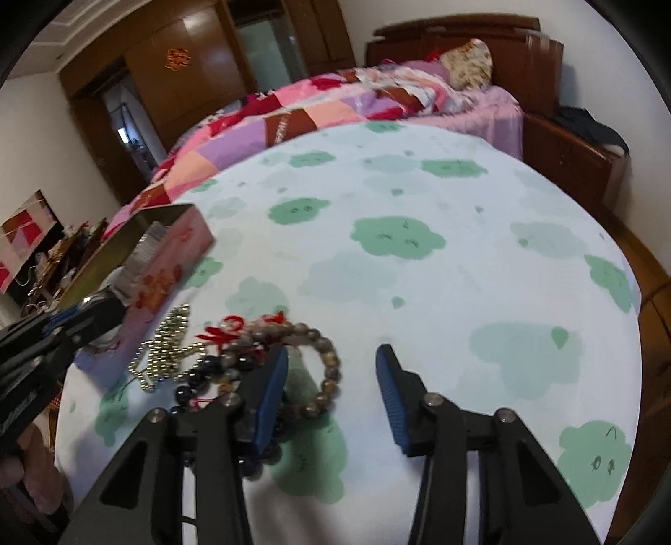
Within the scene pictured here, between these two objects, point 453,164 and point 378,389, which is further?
point 453,164

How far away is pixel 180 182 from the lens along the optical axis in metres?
0.711

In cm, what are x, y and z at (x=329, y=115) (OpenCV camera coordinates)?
(0.7, -61.2, 77.5)

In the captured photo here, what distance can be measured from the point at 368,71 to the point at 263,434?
1.727 m

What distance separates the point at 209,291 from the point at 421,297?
0.538 feet

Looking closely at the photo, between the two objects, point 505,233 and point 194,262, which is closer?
point 505,233

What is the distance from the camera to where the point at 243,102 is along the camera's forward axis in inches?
60.73

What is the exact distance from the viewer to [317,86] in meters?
0.938

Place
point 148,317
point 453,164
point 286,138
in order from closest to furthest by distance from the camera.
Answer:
point 148,317
point 453,164
point 286,138

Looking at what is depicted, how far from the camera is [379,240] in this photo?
18.4 centimetres

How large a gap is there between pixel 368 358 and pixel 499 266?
103 millimetres

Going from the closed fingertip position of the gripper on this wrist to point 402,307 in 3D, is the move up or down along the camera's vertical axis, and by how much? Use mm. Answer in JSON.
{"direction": "up", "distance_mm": 24}

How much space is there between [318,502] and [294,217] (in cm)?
22.1

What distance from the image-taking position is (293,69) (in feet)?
8.379

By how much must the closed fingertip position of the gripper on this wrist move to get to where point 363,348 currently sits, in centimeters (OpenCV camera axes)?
(1.8, -0.3, 0.5)

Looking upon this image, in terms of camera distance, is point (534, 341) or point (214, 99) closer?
point (534, 341)

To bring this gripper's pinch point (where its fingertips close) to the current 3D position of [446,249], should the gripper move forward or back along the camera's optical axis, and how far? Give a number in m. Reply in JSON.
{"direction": "forward", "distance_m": 0.031}

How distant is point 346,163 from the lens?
27.9 cm

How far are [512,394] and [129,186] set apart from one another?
4.092 m

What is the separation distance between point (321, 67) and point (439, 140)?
319.0 cm

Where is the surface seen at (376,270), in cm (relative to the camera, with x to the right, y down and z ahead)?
(3.2, -1.0, 16.6)

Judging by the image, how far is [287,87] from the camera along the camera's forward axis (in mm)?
940

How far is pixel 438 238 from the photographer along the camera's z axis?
6.62 inches

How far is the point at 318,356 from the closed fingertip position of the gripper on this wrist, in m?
0.011

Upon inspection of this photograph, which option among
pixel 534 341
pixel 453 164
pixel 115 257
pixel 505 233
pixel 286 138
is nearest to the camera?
pixel 534 341

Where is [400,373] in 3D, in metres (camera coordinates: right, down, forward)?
(0.028, 0.033, 0.092)

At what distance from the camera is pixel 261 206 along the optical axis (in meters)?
0.267
